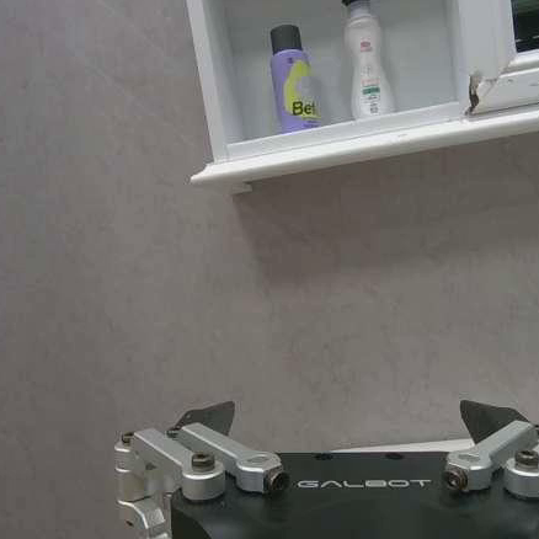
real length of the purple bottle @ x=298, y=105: 11.7cm
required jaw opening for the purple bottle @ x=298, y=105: 4.1cm
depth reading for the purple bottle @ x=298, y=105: 53.5cm
